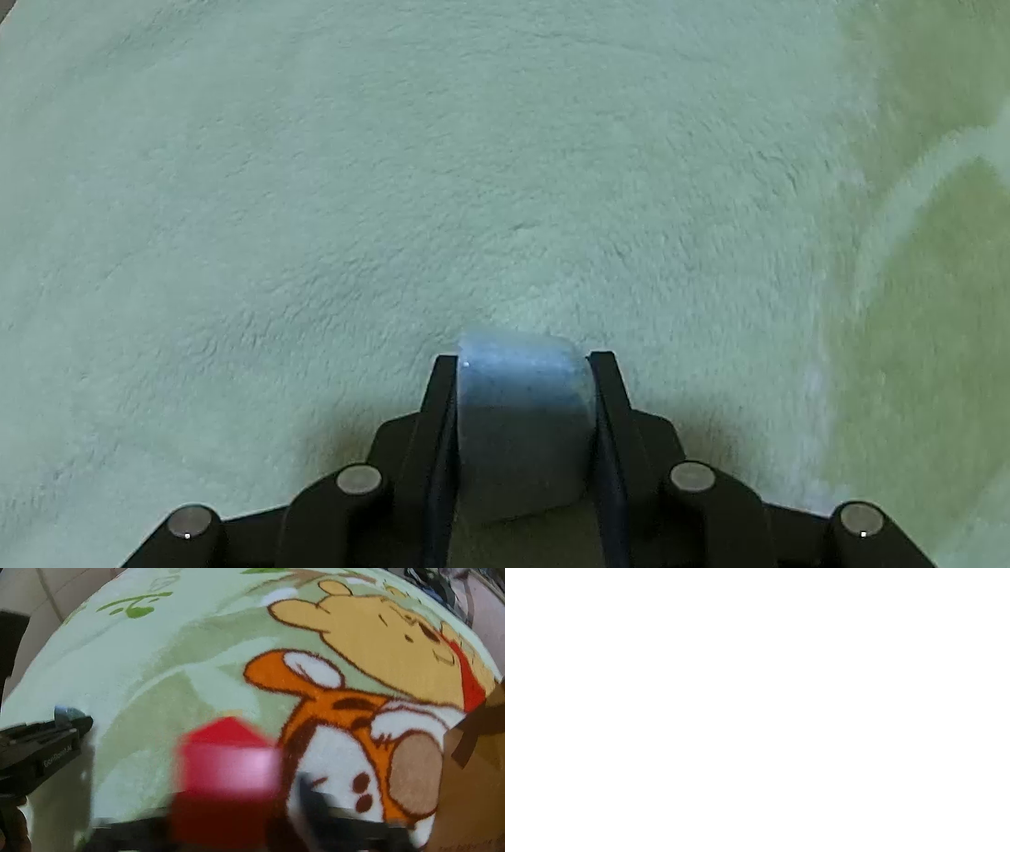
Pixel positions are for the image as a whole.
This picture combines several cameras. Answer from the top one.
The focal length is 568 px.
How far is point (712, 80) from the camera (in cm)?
13.1
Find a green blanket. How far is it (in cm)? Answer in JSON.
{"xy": [448, 70], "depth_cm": 14.1}
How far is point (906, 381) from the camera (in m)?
0.096
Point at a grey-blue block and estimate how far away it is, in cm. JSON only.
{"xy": [525, 421], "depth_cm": 8.7}
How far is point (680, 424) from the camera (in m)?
0.100
